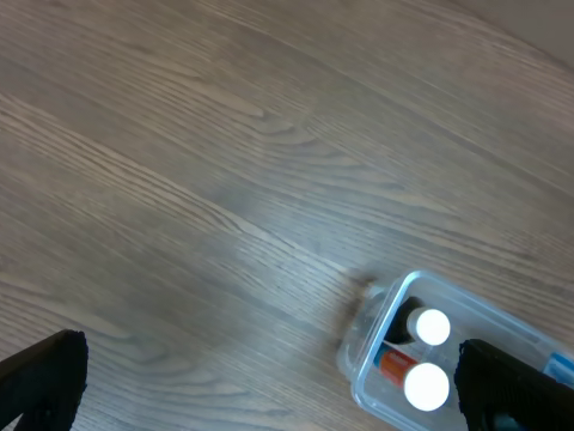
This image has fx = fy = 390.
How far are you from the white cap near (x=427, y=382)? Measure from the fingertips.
24.8 centimeters

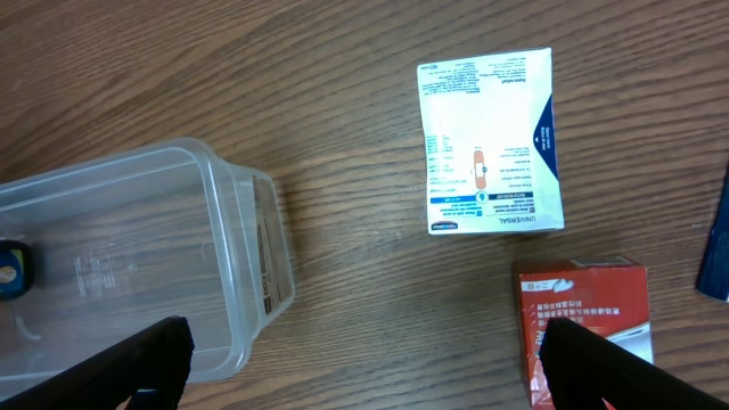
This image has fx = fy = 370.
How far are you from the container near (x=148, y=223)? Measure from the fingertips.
29.6 centimeters

